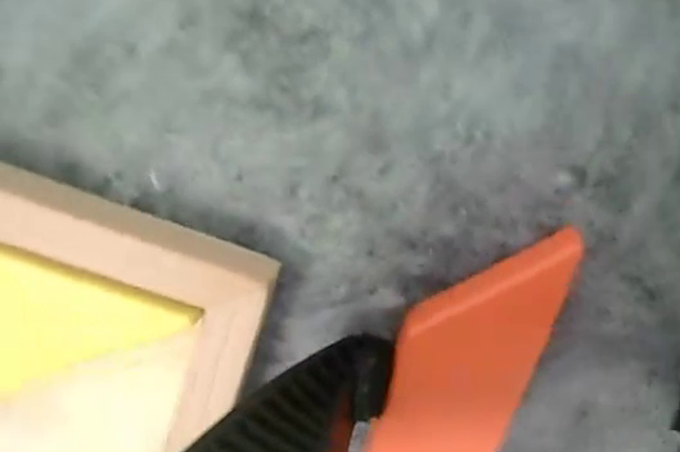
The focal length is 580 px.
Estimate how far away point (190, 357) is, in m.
0.11
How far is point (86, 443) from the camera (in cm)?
12.6
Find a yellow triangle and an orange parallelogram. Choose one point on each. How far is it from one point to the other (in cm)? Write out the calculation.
Yellow triangle: pixel (67, 316), depth: about 10.2 cm
Orange parallelogram: pixel (472, 342), depth: about 10.6 cm
Difference across the image: about 7.2 cm
Depth difference = 10.6 - 10.2 = 0.4 cm
Distance = sqrt(difference across the image^2 + depth difference^2) = sqrt(7.2^2 + 0.4^2) = 7.2 cm
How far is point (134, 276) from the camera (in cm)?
9.9
